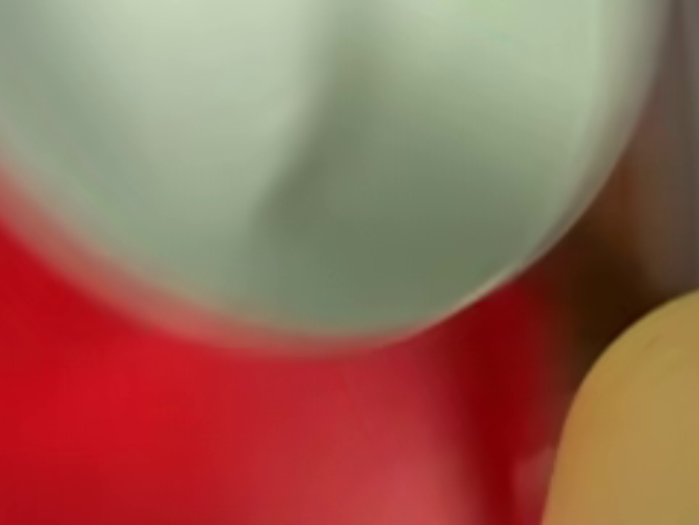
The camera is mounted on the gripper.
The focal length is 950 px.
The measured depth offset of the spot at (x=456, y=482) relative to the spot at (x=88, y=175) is 53 mm.
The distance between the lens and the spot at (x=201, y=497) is 174 mm.
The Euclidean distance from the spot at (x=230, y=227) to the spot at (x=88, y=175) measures 24 mm.
